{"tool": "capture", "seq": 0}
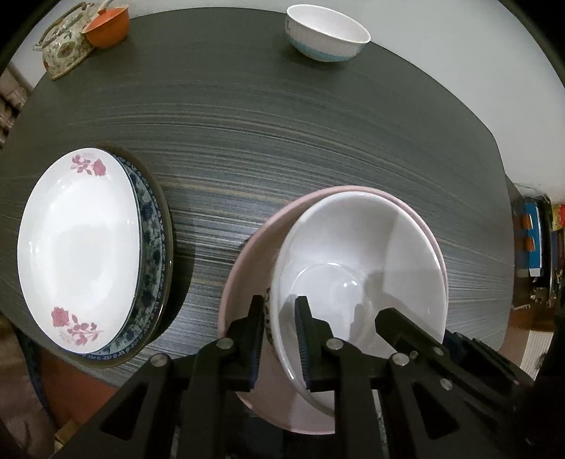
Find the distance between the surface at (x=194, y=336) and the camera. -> 16.4 cm
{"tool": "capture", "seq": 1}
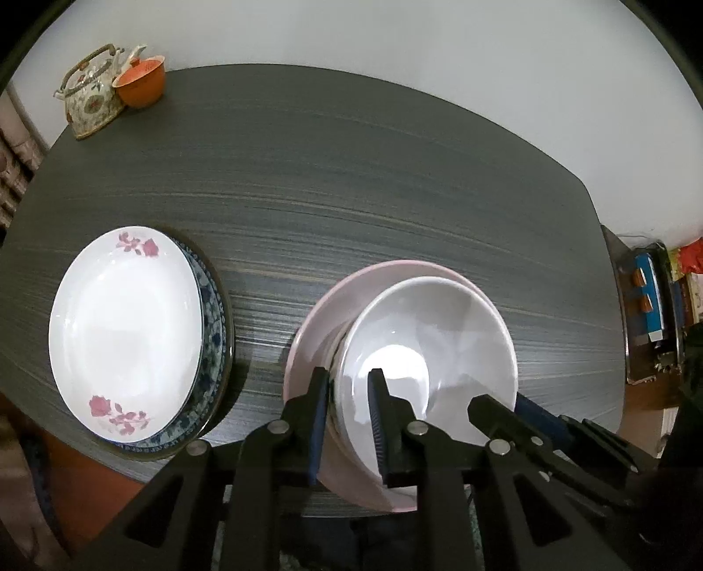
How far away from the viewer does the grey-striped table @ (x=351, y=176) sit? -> 26.5 cm
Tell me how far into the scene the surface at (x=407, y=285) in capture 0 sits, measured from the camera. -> 15.3 cm
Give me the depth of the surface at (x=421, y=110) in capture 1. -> 33.7 cm
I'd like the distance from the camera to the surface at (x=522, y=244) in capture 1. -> 29.9 cm
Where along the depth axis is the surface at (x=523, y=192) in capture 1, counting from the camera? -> 33.7 cm
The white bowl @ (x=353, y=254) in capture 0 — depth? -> 16.0 cm
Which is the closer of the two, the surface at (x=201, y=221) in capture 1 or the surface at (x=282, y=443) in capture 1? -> the surface at (x=282, y=443) in capture 1
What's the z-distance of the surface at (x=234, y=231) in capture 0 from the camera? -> 17.9 cm
